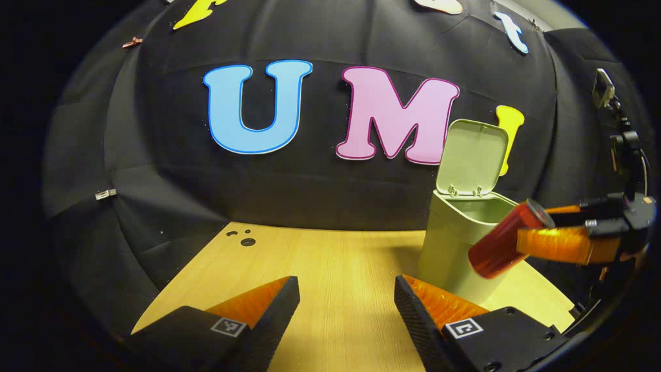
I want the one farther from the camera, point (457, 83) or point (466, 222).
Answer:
point (457, 83)
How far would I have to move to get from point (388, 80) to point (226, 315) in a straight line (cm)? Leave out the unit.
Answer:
61.1
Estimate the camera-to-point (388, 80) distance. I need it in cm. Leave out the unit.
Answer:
48.2
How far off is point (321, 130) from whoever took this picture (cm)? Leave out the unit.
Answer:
53.9
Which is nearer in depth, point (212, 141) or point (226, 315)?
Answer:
point (226, 315)
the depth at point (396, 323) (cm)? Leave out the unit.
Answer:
32.8
